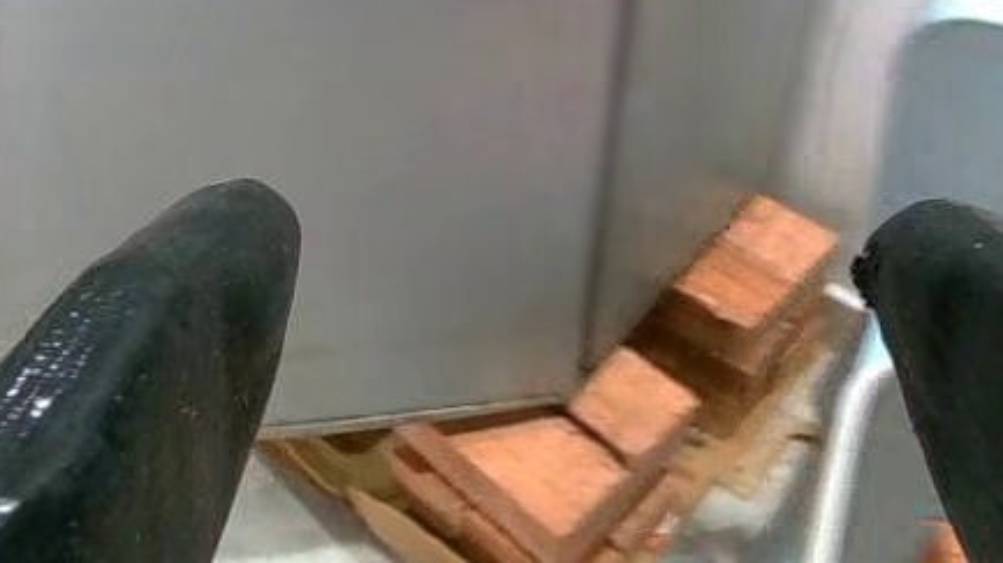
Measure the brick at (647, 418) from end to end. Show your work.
Physical size ≈ 9.4 cm
Edge pixels: (593, 374), (677, 443)
Size in the image = √((677 − 593)² + (443 − 374)²) = 109 px
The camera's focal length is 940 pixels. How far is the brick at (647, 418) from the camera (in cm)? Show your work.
Depth = focal length × physical size ÷ size in the image = 940 × 9.4 ÷ 109 = 81.1 cm
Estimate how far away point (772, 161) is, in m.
1.032
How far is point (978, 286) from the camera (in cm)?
8.1
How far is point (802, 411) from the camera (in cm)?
104.7
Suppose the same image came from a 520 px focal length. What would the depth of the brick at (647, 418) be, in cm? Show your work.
Depth = focal length × physical size ÷ size in the image = 520 × 9.4 ÷ 109 = 44.8 cm
